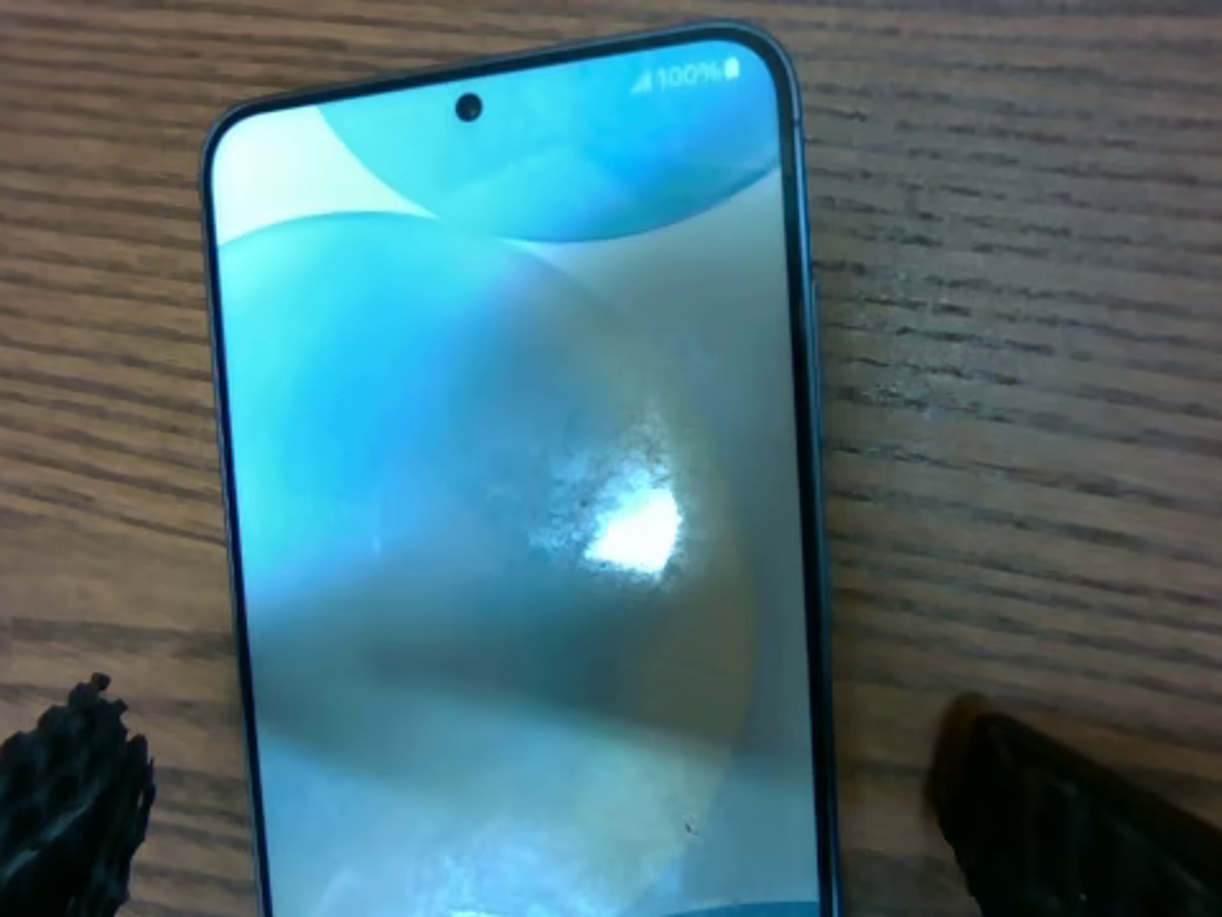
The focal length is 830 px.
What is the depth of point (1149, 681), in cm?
9.5
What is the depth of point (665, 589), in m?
0.097
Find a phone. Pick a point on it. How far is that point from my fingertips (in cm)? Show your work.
Where the fingertips would meet: pixel (558, 758), depth ≈ 9.5 cm
Phone: pixel (507, 268), depth ≈ 9.8 cm
Ahead = object depth - fingertip depth = 9.8 - 9.5 = 0.3 cm
Right of the fingertips ≈ -0.6 cm
Down from the fingertips ≈ -5.7 cm
Straight-line distance = sqrt(ahead^2 + right^2 + down^2) = sqrt(0.3^2 + (-0.6)^2 + (-5.7)^2) = 5.7 cm
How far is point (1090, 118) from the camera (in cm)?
9.4
